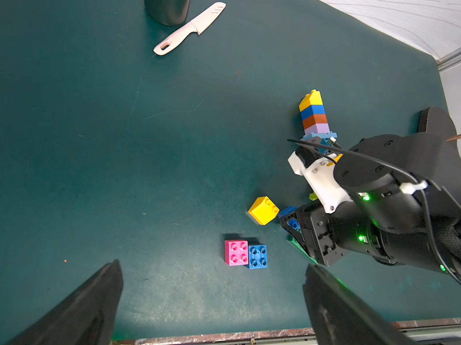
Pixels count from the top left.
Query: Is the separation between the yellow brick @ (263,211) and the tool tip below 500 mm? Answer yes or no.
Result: Yes.
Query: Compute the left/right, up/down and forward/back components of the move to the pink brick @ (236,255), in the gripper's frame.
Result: 35 mm to the right, 156 mm down, 143 mm forward.
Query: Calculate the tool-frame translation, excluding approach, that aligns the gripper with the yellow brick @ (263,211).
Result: 80 mm to the right, 112 mm down.
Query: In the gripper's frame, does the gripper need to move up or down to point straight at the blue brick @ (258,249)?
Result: Down.
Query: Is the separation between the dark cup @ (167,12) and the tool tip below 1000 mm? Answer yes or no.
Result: Yes.
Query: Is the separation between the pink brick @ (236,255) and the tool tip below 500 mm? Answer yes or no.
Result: Yes.
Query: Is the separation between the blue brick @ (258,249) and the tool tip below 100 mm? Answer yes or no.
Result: No.
